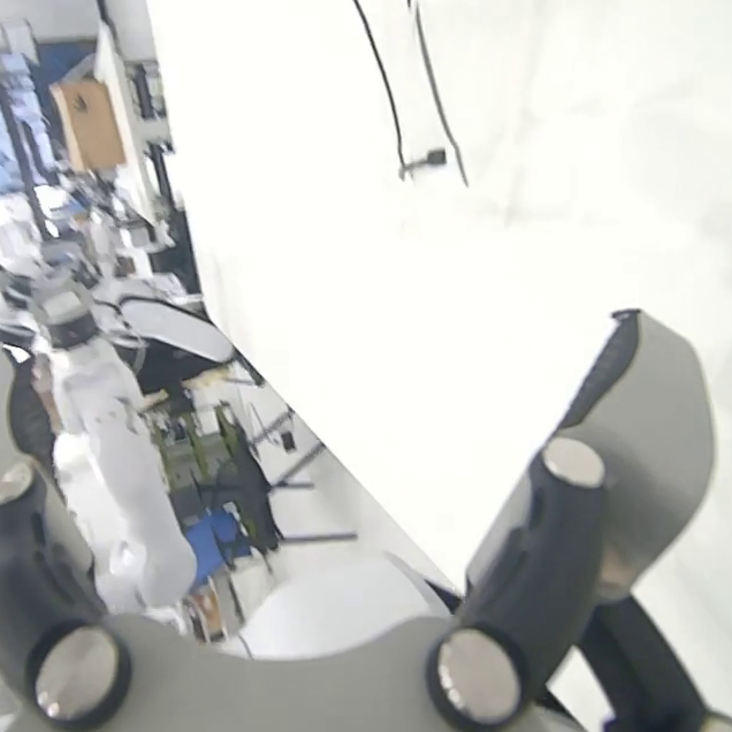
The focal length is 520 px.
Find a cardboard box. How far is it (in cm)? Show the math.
Position in the image: (91, 134)
Opposite edges: (77, 81), (100, 169)
Size in pixels = √((100 − 77)² + (169 − 81)²) = 91 px
Real size ≈ 29.9 cm
Depth = focal length × real size / size in pixels = 520 × 29.9 / 91 = 170.9 cm
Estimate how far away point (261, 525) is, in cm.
243.0
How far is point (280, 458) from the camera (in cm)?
302.1
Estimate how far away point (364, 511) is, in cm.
230.7
